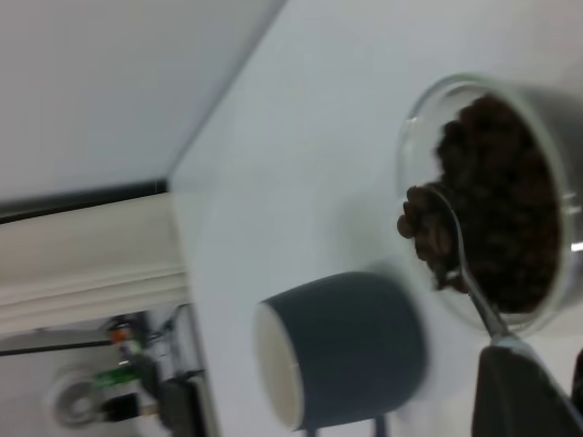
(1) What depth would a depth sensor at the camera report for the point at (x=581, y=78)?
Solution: 266mm
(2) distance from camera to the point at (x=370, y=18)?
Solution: 403mm
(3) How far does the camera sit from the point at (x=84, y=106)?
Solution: 662mm
